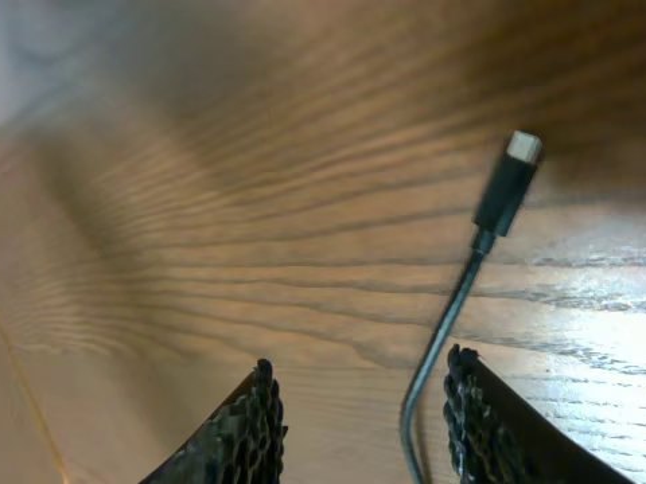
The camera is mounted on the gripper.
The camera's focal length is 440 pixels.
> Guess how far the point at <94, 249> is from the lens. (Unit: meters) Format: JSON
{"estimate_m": 0.358}
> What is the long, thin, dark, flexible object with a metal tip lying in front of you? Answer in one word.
Cable
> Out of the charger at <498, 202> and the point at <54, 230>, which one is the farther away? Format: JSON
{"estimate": "point at <54, 230>"}
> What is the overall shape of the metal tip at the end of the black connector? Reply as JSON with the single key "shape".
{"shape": "rectangular"}
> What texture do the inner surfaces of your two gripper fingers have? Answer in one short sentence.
They have a bumpy, scale-like texture.
